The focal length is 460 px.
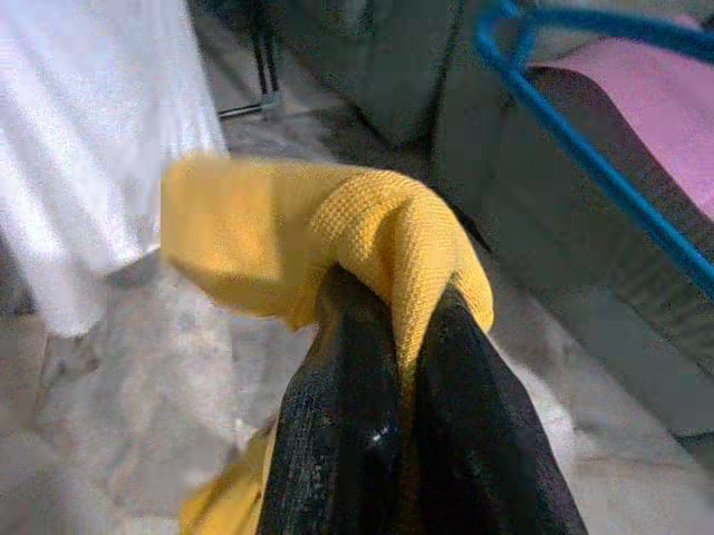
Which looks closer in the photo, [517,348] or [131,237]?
[131,237]

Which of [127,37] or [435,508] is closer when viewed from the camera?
[435,508]

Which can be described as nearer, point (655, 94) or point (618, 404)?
point (655, 94)

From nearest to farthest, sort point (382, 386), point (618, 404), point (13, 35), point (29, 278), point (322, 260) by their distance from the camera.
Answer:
point (382, 386) < point (322, 260) < point (13, 35) < point (29, 278) < point (618, 404)

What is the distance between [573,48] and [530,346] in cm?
51.4

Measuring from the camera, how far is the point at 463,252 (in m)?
0.083

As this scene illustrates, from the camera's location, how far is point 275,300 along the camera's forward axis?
121 mm

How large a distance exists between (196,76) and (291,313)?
2.019 ft

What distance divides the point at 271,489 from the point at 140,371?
29.56 inches

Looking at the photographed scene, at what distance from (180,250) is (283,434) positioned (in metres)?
0.091

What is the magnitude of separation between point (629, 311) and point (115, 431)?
778mm

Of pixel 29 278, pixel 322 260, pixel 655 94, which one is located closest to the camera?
pixel 322 260

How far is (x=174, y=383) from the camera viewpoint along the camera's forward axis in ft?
2.335

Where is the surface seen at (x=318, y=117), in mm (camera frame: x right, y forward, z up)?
(-95, 1069, 366)

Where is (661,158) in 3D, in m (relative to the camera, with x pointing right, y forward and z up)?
(0.348, 0.508, 0.129)

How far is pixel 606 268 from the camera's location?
64.1cm

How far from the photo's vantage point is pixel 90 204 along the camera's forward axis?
1.636 ft

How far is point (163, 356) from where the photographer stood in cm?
73.1

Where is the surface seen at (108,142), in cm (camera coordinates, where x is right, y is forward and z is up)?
(-27.9, 49.8, 14.4)

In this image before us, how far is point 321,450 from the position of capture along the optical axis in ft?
0.183

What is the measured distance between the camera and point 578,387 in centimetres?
82.6

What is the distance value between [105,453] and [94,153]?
433 millimetres

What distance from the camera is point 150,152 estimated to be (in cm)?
57.6
